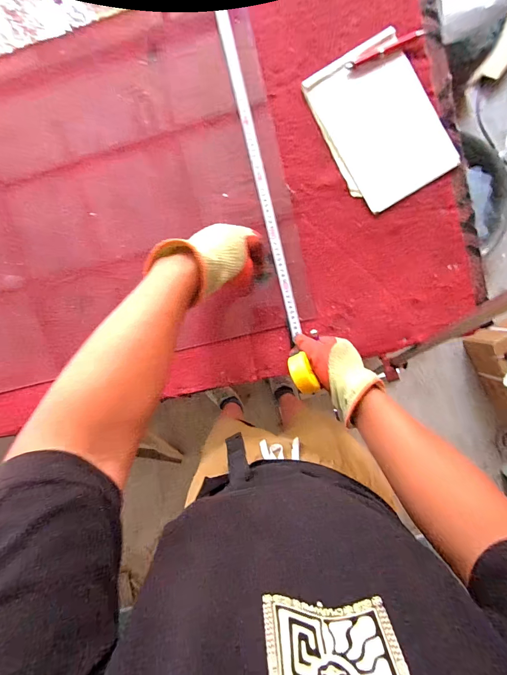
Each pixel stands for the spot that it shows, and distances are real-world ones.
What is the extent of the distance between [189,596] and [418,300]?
1.864 feet

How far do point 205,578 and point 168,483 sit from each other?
4.179 ft

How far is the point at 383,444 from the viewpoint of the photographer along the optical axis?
0.45 meters

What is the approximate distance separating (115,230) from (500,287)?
5.288 ft

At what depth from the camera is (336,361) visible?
50.8 cm

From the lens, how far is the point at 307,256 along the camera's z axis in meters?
0.59

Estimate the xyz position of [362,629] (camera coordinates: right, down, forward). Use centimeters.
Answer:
(7.3, 19.4, 21.2)

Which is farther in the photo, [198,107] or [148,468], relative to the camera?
[148,468]

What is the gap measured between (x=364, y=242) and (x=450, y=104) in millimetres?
286

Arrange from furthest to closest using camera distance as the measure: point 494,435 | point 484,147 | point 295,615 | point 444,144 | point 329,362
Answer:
point 494,435 → point 484,147 → point 444,144 → point 329,362 → point 295,615

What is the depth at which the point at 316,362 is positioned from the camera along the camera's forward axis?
0.52m

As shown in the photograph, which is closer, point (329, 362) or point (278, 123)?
point (329, 362)

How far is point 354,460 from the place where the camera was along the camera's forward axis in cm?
61.7

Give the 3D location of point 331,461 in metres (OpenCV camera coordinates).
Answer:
(0.146, 0.231, 0.596)

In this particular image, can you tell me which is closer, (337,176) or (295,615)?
(295,615)

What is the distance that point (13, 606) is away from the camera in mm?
166

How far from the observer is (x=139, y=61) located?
0.59m

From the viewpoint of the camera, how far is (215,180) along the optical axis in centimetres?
58.3

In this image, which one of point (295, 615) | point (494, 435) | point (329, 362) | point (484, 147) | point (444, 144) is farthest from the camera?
point (494, 435)

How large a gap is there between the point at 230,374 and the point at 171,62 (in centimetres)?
58.3

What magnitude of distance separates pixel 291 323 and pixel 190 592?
442mm

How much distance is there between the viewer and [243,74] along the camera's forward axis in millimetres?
567

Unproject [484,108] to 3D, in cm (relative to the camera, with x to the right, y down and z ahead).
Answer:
(99.1, -98.2, 137.0)
